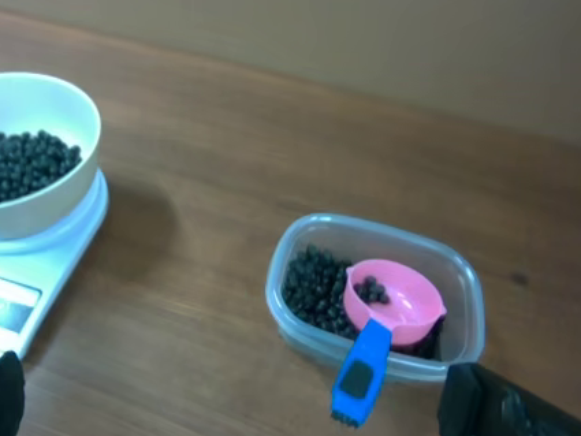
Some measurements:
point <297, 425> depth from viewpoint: 13.4 in.
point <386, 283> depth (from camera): 15.5 in.
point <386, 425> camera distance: 13.9 in.
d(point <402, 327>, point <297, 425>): 4.4 in.
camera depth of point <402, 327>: 12.9 in.
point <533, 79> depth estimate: 22.7 in.
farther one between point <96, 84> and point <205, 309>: Point <96, 84>.
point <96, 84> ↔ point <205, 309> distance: 14.0 in.
